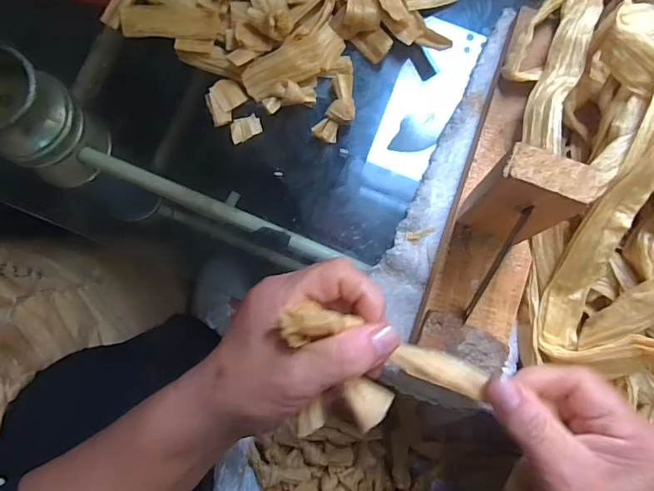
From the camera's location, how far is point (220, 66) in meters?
0.36

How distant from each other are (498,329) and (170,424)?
0.692ft

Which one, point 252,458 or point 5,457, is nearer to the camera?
point 5,457

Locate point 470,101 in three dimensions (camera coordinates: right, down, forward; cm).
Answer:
(10.7, -10.7, 35.6)

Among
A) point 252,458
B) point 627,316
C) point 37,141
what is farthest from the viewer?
point 252,458

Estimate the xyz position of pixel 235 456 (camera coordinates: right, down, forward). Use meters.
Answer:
(-0.070, 0.163, 0.369)

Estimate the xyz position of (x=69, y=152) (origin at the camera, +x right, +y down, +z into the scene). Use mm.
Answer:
(-234, -84, 434)

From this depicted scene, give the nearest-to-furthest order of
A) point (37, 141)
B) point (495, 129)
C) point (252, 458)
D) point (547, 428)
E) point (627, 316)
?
point (547, 428) < point (627, 316) < point (495, 129) < point (37, 141) < point (252, 458)

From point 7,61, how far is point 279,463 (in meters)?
0.42

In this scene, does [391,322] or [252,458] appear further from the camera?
[252,458]

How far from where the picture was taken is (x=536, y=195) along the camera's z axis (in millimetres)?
236

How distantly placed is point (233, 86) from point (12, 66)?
0.577 feet

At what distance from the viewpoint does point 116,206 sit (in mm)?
621

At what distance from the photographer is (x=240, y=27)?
0.35m

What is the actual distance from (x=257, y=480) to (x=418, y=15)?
0.43 meters

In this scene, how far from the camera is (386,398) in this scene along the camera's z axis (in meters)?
0.25

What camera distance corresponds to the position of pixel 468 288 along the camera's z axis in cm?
32.0

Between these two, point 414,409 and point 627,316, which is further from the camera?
point 414,409

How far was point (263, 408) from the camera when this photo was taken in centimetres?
23.6

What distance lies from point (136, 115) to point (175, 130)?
5.9cm

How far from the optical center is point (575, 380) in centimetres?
24.8

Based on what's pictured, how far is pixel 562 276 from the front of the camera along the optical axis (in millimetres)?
311

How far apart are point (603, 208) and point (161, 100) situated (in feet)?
1.89
